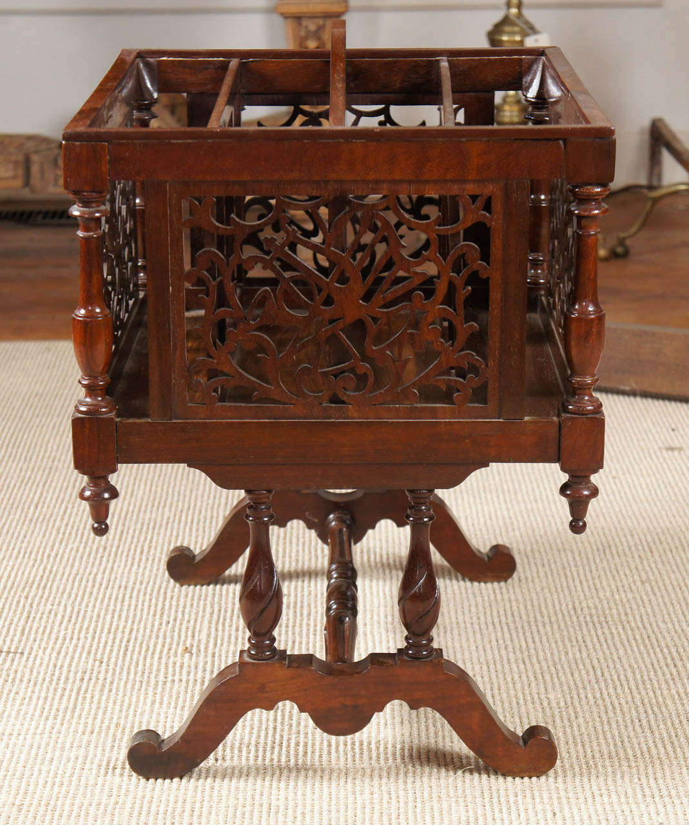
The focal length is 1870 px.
What is the distance between the wooden corner post at <93, 330> and the side fretwork panel at <338, 300>, measured point to point?
A) 0.3 ft
B) 0.6 ft
B
Estimate depth: the wooden book stand at <341, 334>.
A) 2.8 ft
B) 4.3 ft
B
From the camera, how far is the side fretwork panel at <338, 300>?
A) 8.6 ft
B) 2.1 ft
C) 4.2 ft
D) 17.4 ft
C
6 ft — is the wooden corner post at <93, 330> closer than that to the camera?
A) Yes
B) No
A
Distance of the point at <385, 562> from the lens?
A) 12.5 ft
B) 2.8 ft
C) 6.0 ft
D) 26.3 ft
C
